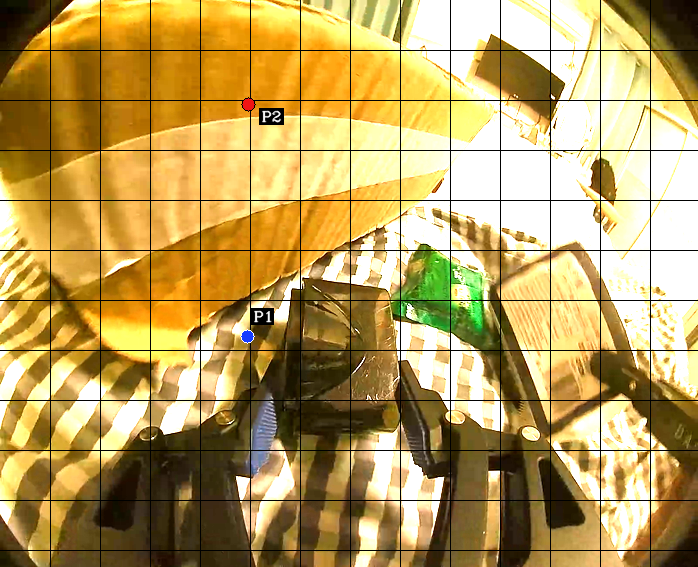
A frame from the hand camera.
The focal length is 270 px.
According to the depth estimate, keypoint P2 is 3.6 centimeters from the camera.
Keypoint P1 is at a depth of 13.3 centimeters.
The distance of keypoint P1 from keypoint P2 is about 11.5 centimeters.
